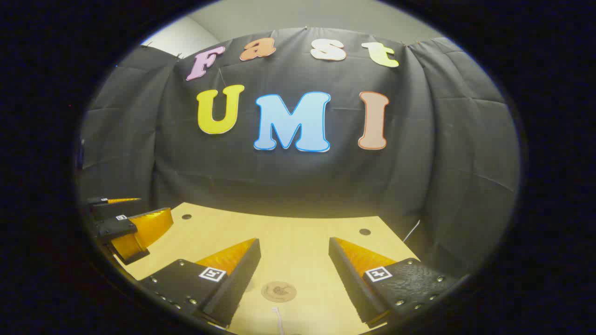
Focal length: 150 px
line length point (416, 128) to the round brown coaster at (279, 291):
95.4cm
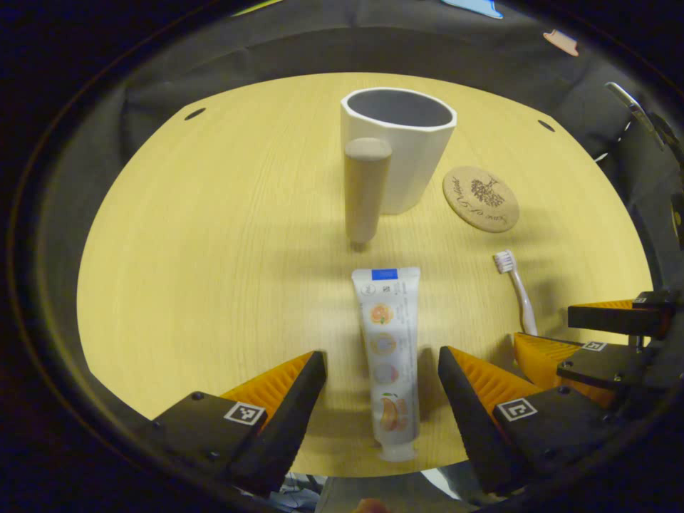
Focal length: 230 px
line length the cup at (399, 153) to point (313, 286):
13.1cm
